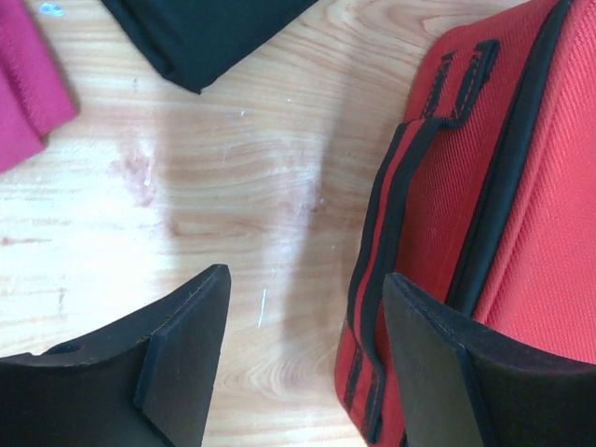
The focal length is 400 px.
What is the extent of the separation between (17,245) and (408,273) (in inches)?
7.23

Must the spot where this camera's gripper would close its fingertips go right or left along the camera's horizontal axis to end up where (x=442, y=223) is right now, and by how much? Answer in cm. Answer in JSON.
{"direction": "right", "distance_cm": 5.4}

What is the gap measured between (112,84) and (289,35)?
0.089 m

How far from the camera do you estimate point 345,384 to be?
223 mm

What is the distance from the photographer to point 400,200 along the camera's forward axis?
0.565ft

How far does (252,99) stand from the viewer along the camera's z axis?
0.206 meters

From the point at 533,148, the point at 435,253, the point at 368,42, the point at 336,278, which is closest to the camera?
the point at 533,148

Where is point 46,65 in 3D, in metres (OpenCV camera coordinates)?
(-0.109, -0.068, 0.175)

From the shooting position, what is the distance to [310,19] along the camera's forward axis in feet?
0.675

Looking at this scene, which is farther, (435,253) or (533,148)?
(435,253)

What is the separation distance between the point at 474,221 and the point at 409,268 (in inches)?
1.50

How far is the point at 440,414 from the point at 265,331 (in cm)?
15.9

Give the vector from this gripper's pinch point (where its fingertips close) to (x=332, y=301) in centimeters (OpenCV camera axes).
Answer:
(1.8, 2.6, 9.0)

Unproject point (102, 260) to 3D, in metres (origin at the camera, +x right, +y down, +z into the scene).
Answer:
(-0.098, 0.019, 0.204)

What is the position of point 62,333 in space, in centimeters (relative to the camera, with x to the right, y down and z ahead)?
(-12.0, 5.7, 20.7)

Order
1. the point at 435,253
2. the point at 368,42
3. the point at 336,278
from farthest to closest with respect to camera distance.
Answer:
1. the point at 336,278
2. the point at 368,42
3. the point at 435,253

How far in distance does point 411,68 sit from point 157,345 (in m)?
0.203

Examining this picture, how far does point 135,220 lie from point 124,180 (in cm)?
2.1

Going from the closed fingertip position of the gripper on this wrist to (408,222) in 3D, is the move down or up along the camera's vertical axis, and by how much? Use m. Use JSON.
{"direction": "up", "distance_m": 0.021}

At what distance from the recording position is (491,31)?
0.164 m

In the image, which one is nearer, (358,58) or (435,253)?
(435,253)

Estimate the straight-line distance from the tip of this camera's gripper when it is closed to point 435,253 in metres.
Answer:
0.053

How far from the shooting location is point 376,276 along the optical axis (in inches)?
7.05

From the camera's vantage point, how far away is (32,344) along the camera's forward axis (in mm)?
204

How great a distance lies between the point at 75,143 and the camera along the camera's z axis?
0.628ft

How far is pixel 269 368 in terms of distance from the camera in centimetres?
23.8

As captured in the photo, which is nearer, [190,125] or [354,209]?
[190,125]
